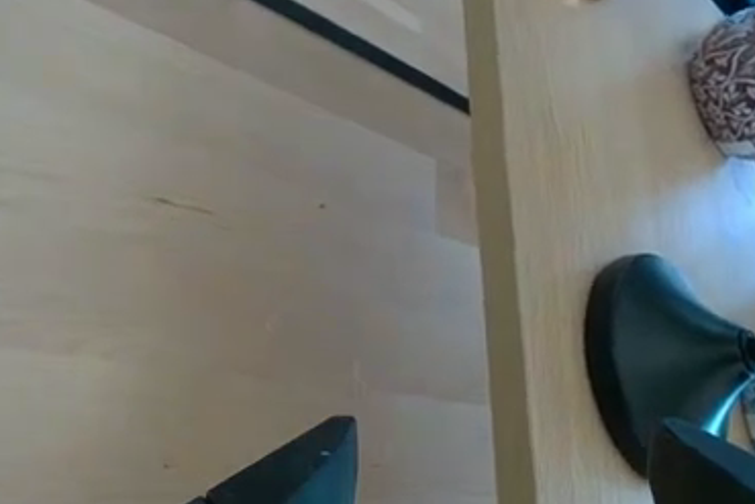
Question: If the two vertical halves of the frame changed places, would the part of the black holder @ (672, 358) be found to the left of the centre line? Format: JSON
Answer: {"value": "yes"}

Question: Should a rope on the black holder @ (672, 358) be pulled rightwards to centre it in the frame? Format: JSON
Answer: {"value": "no"}

